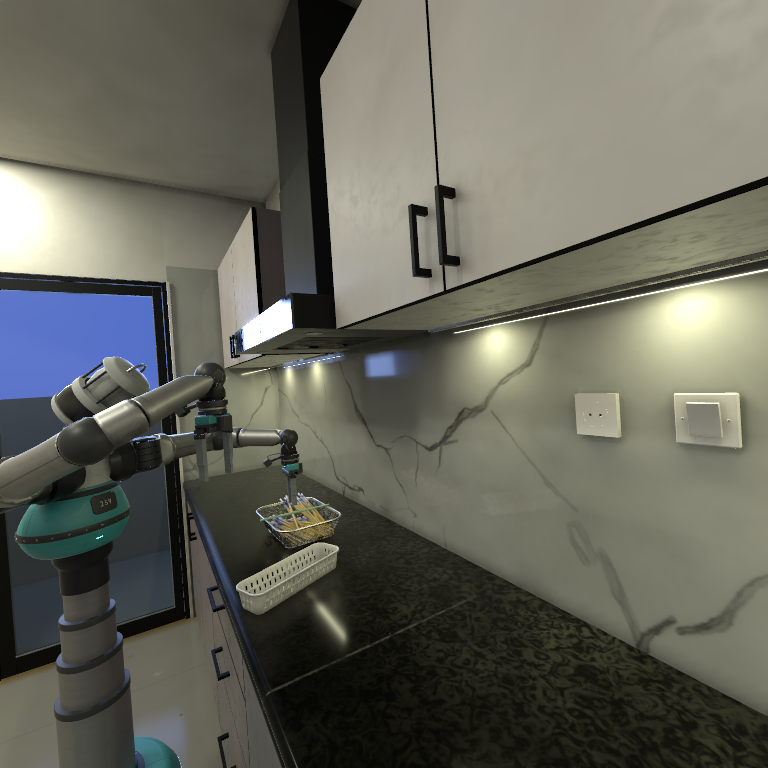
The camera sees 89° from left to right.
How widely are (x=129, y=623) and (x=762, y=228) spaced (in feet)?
10.138

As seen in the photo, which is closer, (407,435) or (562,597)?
(562,597)

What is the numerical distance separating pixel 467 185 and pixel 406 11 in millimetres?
379

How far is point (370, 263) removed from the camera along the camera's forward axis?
84.7 cm

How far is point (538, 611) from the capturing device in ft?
2.927

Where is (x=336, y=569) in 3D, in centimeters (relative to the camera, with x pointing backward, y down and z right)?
(-115.6, 54.9, -14.1)

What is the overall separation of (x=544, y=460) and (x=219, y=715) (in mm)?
1679

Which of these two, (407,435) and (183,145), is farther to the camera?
(183,145)

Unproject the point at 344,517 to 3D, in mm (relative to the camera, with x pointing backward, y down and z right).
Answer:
(-1595, 545, -161)

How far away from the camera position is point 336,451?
1.945 metres

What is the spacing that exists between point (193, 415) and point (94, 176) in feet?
4.859

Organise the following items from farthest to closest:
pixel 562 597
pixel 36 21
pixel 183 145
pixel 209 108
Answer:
pixel 183 145, pixel 209 108, pixel 36 21, pixel 562 597

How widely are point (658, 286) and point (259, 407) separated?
2429mm

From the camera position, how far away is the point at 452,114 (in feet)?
1.980

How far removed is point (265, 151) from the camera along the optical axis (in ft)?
7.017

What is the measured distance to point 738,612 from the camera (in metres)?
0.619

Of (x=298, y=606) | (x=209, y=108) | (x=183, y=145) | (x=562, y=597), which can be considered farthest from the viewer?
(x=183, y=145)

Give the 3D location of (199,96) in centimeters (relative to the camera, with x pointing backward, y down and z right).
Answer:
(-170.8, -125.8, -80.7)

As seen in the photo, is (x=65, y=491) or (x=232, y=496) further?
(x=232, y=496)

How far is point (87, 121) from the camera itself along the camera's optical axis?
181.7 cm

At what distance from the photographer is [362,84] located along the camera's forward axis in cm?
82.9

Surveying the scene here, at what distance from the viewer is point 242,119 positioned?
1.872m

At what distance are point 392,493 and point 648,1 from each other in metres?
1.399
